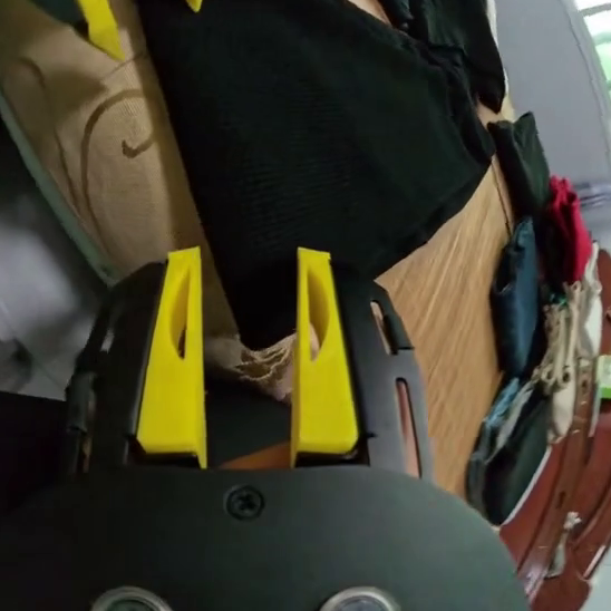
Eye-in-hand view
> Which has the larger distance to the camera, the surface at x=223, y=201 or the surface at x=448, y=168?
1. the surface at x=223, y=201 2. the surface at x=448, y=168
2.
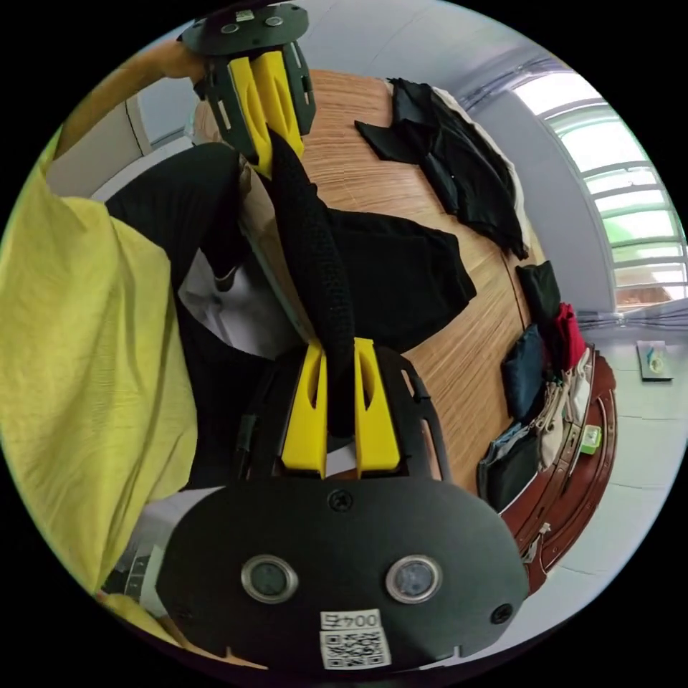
> Which has the larger distance to the camera, the surface at x=514, y=345 or the surface at x=497, y=494?
1. the surface at x=514, y=345 2. the surface at x=497, y=494
1.
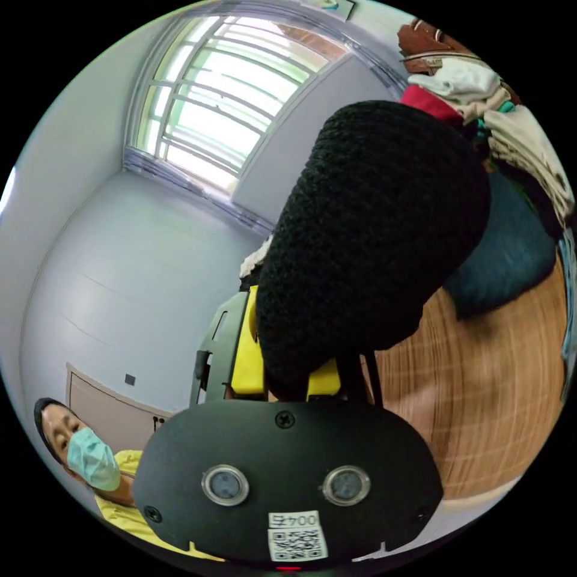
> Which has the larger distance to the camera, the surface at x=225, y=221 or the surface at x=160, y=365?
1. the surface at x=225, y=221 2. the surface at x=160, y=365
1.
